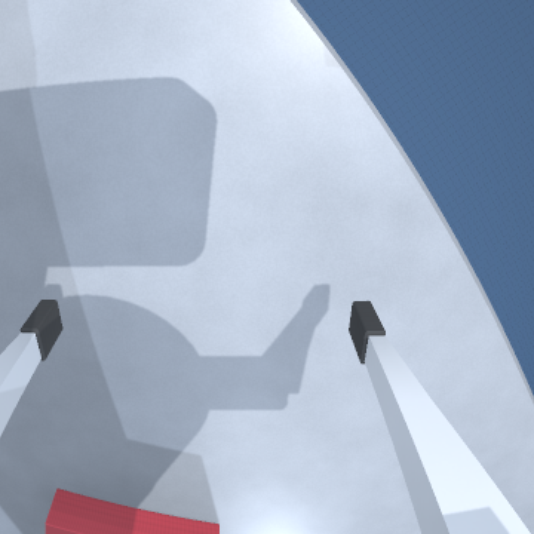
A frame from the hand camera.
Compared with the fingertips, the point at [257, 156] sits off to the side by 0.016 metres right.
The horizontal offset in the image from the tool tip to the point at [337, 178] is 0.041 metres right.
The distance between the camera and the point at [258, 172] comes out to 0.142 metres.
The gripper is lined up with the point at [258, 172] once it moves 0.016 metres right and 0.034 metres up.
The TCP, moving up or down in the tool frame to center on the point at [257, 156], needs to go 0.039 metres up.
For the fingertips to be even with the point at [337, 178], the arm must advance 0.029 metres.
